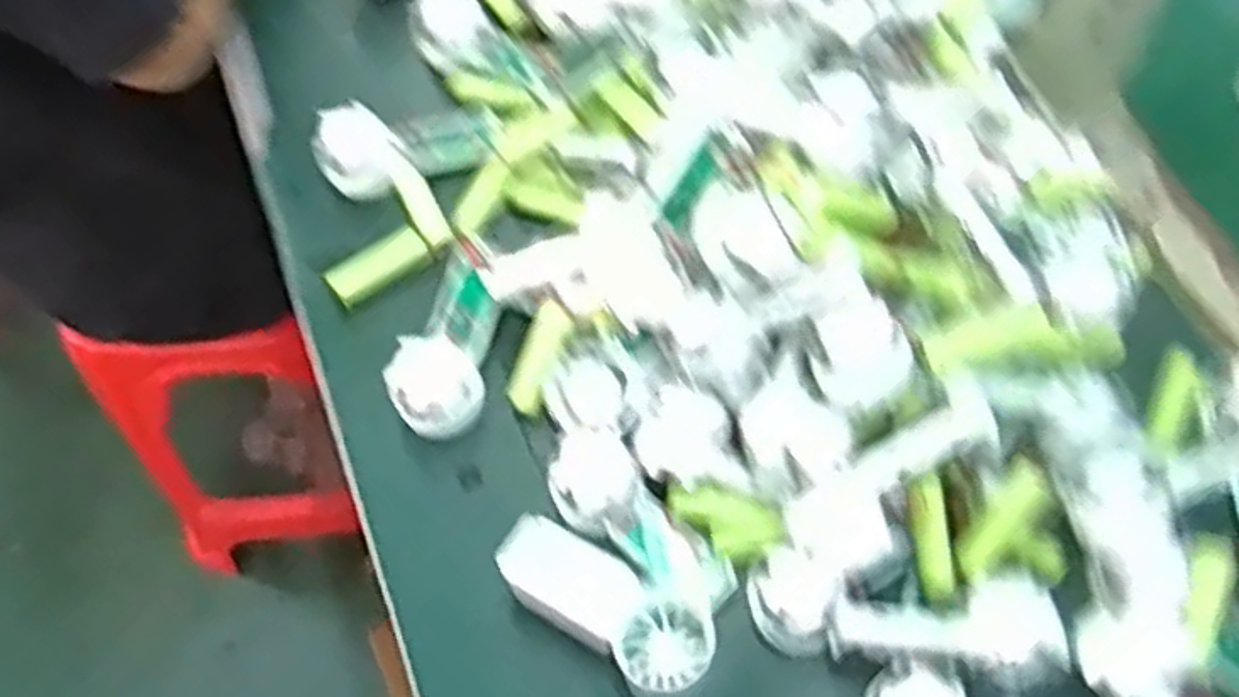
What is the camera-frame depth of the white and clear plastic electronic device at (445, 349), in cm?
51.7
